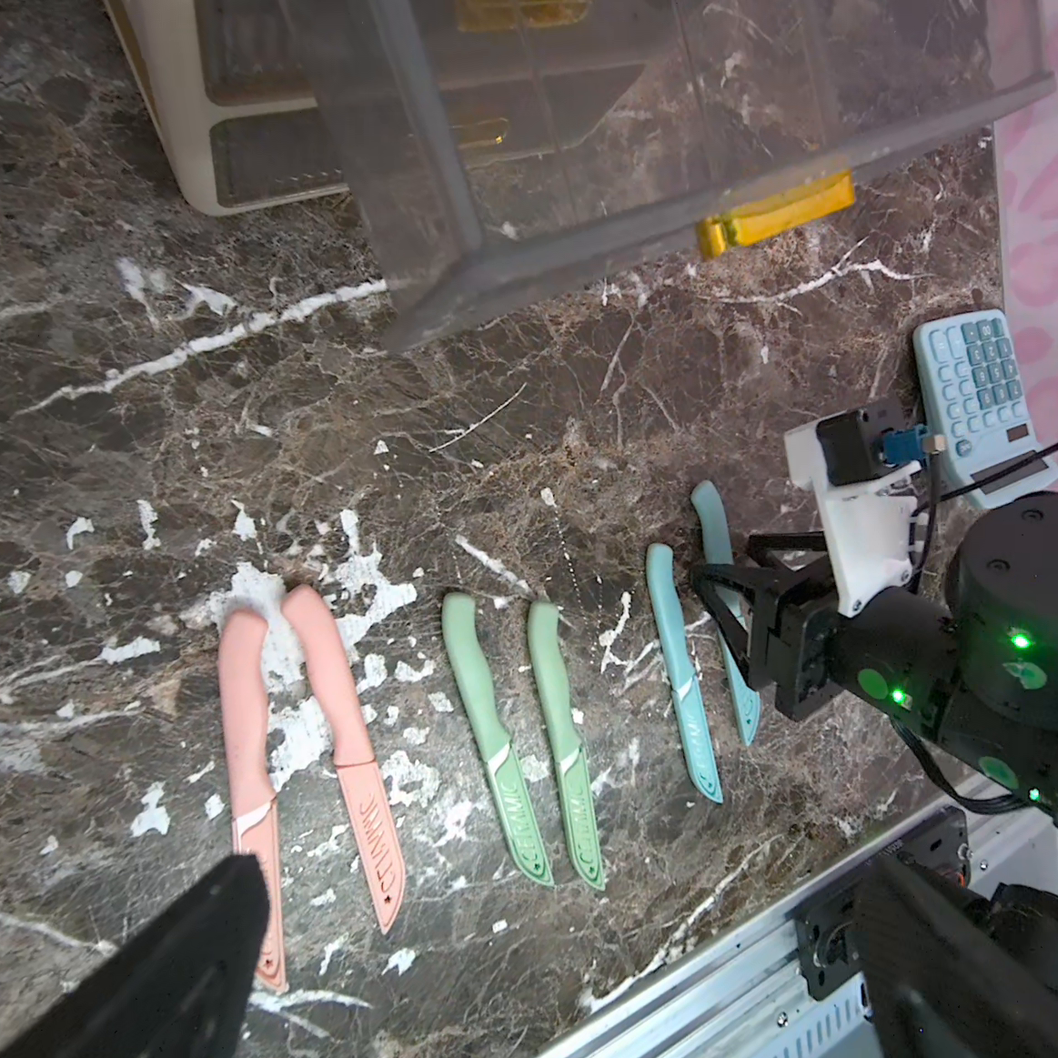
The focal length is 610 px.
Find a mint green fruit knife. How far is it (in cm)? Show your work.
Pixel: (544, 616)
Endpoints: (538, 601), (591, 884)
Span in the image = sqrt((591 - 538)^2 + (884 - 601)^2) = 288 px
Physical span: about 16.7 cm
Depth = focal length * physical span / span in the image = 610 * 16.7 / 288 = 35.4 cm
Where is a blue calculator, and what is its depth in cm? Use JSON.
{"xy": [969, 373], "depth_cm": 49.6}
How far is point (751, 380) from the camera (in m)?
0.414
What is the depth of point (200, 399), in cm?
27.1
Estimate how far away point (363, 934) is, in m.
0.311
